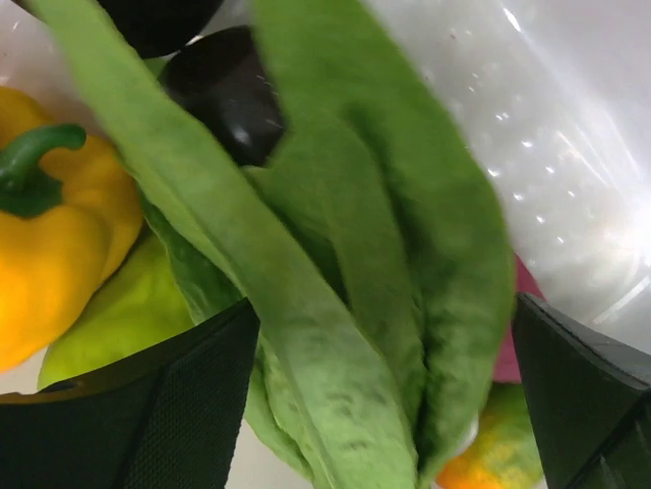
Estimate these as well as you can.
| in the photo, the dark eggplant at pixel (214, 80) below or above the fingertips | above |
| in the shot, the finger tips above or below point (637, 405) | above |
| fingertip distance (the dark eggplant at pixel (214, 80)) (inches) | 3 |
